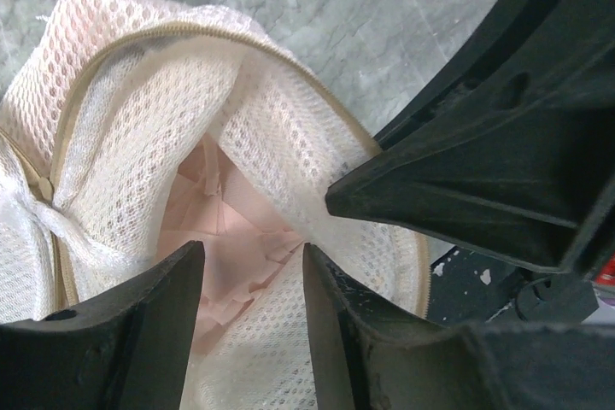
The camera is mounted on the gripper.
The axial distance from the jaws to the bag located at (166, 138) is 1.4 centimeters.
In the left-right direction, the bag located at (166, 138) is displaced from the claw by 2.8 centimeters left.
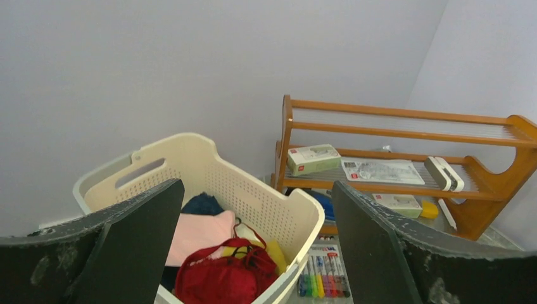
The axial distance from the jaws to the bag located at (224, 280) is 4.2 centimeters.
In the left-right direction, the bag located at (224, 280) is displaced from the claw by 6.7 centimeters left.
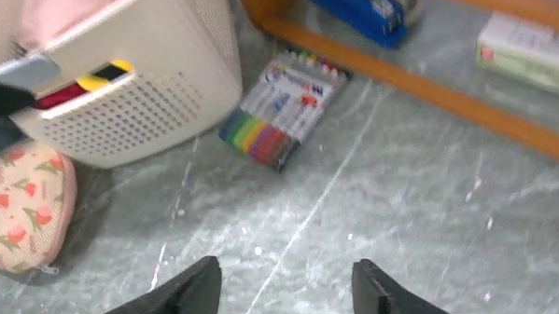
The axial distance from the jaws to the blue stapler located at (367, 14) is 36.5 centimeters.
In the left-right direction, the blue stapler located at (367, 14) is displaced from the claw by 7.5 centimeters right.
